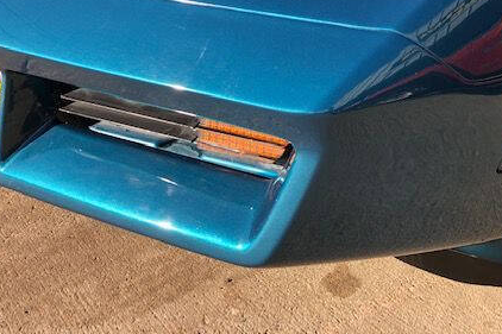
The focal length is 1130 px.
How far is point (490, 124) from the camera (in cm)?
160.5
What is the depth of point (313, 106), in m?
1.54
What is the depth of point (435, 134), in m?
1.59
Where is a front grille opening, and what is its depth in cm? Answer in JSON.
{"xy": [176, 133], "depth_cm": 178.5}
